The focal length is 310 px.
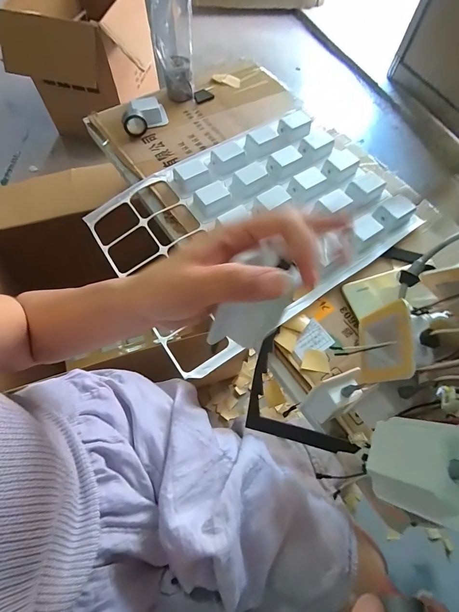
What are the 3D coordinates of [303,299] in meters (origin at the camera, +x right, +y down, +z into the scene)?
(0.114, -0.011, 0.472)

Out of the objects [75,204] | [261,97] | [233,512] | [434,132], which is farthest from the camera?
[434,132]

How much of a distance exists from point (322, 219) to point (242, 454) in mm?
389

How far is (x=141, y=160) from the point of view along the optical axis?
59.3 centimetres

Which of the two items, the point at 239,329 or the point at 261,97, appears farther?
the point at 261,97

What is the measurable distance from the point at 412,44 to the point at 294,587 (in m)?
2.15

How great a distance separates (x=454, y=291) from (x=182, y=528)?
33.3cm

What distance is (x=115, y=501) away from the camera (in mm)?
328

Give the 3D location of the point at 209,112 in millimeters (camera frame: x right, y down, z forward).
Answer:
(-42, -419, 663)

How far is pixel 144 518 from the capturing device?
1.116ft

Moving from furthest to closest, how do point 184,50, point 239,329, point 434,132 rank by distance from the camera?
point 434,132 > point 184,50 > point 239,329

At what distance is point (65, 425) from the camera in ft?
1.15

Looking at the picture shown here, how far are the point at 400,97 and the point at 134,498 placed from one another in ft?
6.87

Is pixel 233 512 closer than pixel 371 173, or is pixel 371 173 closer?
pixel 233 512

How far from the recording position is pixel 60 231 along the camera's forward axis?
0.72 meters

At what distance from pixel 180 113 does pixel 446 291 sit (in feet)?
2.12

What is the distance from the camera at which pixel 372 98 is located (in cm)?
165.7

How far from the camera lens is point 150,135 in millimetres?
610

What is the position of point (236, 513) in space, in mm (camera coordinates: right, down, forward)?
(7, 230, 339)

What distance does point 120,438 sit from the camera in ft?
1.24

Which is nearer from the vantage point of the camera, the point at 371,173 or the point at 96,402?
the point at 96,402

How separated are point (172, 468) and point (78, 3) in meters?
1.79

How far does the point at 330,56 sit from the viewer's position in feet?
5.69
